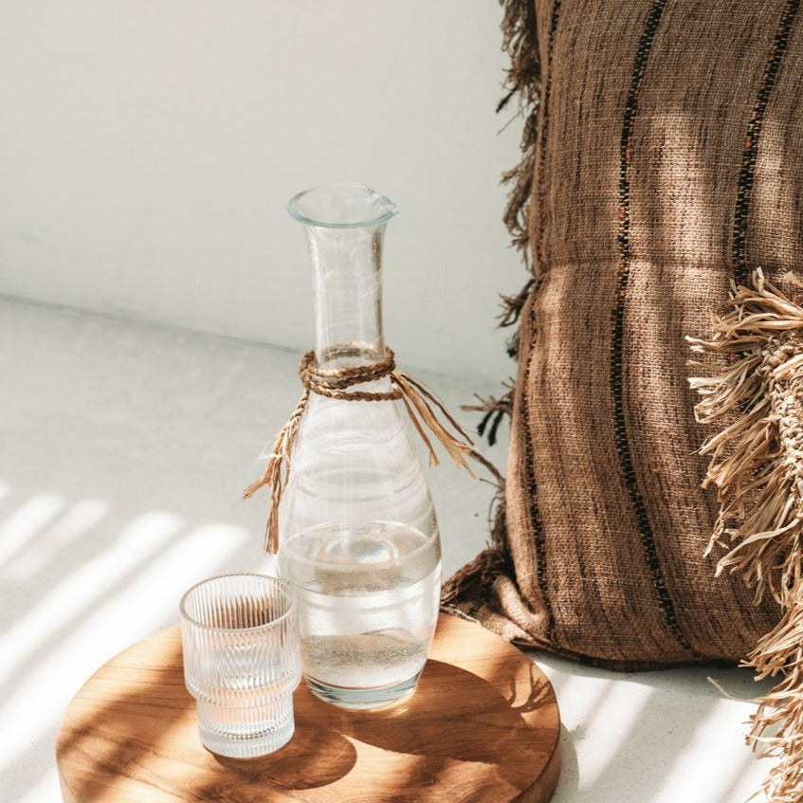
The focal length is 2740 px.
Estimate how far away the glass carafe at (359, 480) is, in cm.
161.4
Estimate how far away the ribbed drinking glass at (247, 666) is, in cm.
159.3
